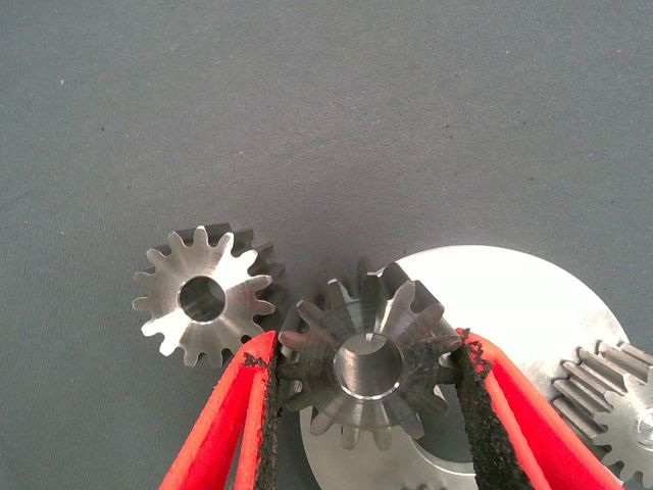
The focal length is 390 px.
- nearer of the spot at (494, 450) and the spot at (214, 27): spot at (494, 450)
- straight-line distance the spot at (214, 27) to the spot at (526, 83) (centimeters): 12
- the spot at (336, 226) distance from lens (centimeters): 16
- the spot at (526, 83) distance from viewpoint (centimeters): 15
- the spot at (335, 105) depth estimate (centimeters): 16
